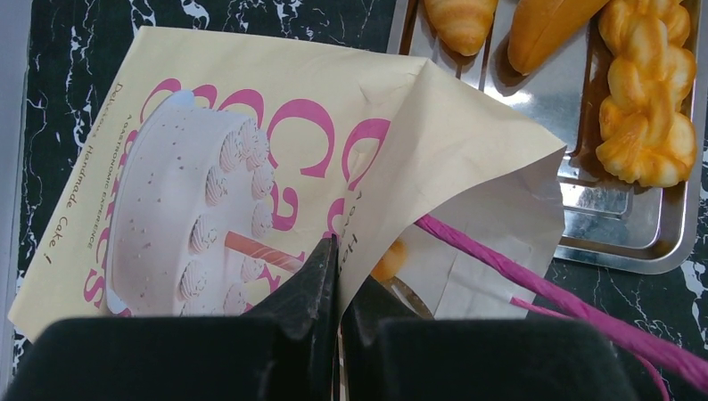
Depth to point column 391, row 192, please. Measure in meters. 0.104 m.
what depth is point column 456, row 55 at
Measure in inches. 13.5 in.
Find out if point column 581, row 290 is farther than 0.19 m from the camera Yes.
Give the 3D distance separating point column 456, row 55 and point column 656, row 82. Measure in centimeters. 15.3 cm.
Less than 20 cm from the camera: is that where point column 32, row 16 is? No.
